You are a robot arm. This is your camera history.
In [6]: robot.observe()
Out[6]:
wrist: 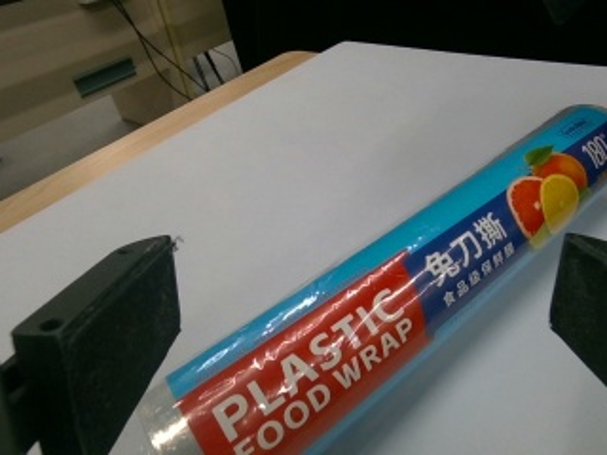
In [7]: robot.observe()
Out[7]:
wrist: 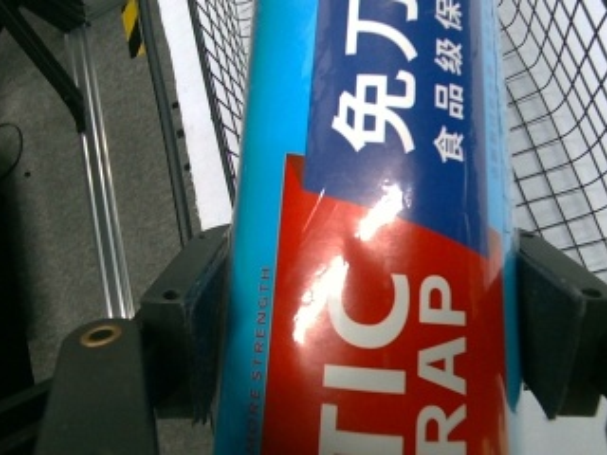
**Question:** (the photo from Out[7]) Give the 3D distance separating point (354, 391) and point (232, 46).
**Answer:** I get 21.5 centimetres.

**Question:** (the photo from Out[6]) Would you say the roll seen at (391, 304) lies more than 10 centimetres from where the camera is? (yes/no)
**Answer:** Yes

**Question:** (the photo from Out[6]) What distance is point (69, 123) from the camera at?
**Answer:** 183.9 centimetres or so.

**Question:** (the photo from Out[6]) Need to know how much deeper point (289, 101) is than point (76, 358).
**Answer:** by 38.4 centimetres

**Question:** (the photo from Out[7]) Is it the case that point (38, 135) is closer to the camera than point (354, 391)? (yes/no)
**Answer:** No

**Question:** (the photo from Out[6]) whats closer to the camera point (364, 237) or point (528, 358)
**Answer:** Point (528, 358).

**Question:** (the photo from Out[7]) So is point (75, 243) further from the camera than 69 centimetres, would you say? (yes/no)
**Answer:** Yes

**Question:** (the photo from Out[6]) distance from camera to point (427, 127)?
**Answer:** About 36.8 centimetres.

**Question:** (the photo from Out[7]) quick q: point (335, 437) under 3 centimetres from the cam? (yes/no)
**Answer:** No

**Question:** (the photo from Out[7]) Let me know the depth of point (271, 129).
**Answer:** Its depth is about 7.4 centimetres.

